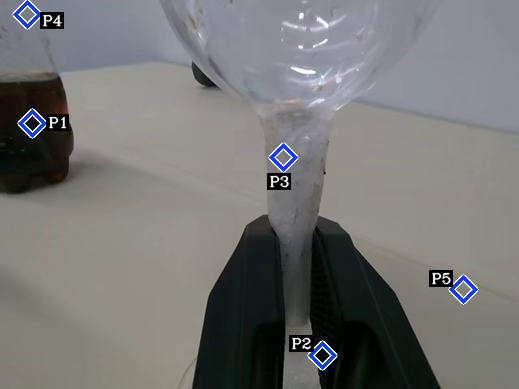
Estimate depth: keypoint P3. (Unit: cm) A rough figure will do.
7

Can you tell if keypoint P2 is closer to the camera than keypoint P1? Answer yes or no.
Yes.

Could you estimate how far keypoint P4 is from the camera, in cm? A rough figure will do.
21

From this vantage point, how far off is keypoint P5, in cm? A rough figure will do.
19

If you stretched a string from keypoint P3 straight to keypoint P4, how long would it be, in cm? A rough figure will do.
23

